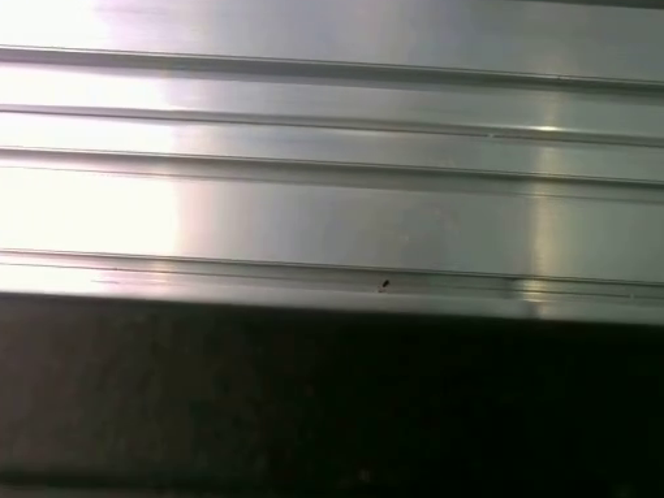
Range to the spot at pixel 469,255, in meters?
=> around 0.209 meters
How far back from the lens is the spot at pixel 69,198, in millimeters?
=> around 212 millimeters
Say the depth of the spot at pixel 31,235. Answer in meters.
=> around 0.213 meters
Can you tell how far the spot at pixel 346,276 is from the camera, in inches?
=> around 8.2 inches
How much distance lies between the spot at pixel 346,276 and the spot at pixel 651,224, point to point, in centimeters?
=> around 12.7 centimeters
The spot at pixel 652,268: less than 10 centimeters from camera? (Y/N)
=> N
